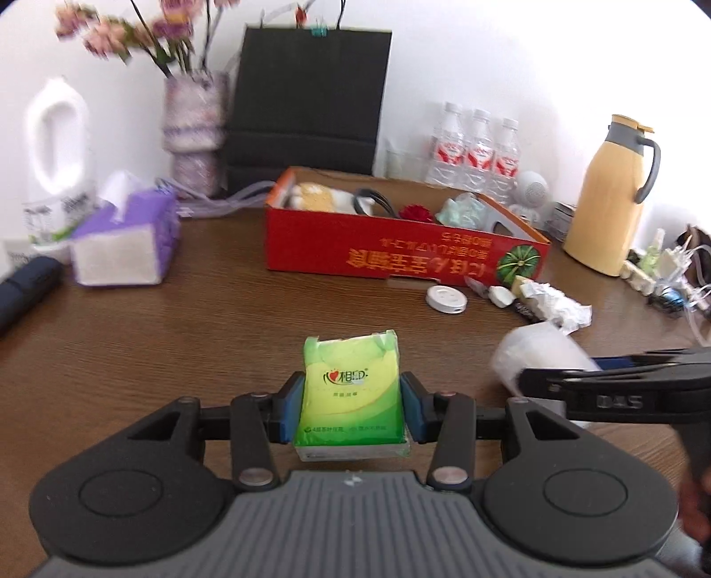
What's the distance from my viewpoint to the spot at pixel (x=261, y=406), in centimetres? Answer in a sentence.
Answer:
The range from the camera to the spot at pixel (x=261, y=406) is 9.7 centimetres.
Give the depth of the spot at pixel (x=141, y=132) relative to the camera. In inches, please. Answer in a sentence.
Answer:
The estimated depth of the spot at pixel (x=141, y=132) from the camera is 21.8 inches.
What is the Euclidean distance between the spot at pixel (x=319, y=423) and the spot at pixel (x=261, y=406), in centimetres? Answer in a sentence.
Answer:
As the crow flies, the spot at pixel (x=319, y=423) to the spot at pixel (x=261, y=406) is 4.3 centimetres.
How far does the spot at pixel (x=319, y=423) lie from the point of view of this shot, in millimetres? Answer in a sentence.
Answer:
The camera is separated from the spot at pixel (x=319, y=423) by 133 millimetres.
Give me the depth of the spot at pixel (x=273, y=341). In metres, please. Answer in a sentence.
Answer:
The distance from the camera to the spot at pixel (x=273, y=341) is 0.253 metres.
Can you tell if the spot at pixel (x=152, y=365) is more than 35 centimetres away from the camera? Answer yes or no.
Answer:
No
